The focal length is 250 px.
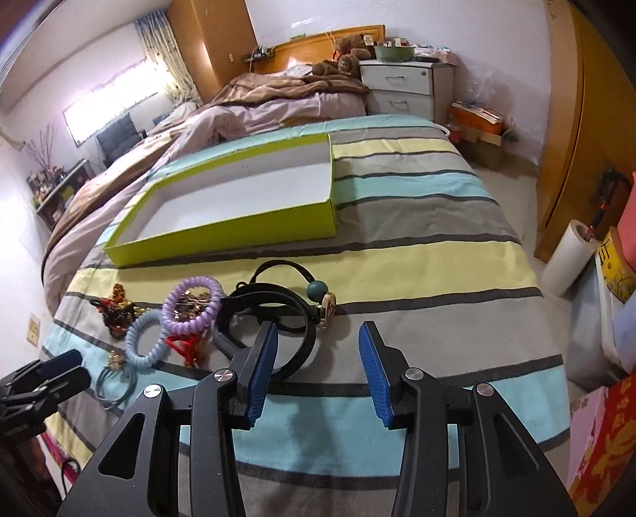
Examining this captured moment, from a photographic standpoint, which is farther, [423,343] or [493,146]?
[493,146]

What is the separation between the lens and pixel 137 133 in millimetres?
1804

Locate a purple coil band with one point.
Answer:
(193, 304)

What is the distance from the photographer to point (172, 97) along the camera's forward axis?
1.951 meters

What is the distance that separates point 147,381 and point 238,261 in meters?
0.124

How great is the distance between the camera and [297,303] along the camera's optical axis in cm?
13.6

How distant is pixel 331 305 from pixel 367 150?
227 millimetres

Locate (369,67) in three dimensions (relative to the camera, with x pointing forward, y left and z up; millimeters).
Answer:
(905, -271, 1006)

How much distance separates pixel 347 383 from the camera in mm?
119

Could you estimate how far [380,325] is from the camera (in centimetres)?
13.7

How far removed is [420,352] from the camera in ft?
0.395

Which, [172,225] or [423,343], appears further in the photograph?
[172,225]

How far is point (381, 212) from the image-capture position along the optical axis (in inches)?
7.77

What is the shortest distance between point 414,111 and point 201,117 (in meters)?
0.973

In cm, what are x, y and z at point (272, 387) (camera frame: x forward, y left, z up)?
(12.4, 2.4, -6.8)

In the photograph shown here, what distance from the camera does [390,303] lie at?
145 mm

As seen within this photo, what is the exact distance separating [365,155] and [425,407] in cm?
28.1

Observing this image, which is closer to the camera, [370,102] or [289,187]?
[289,187]
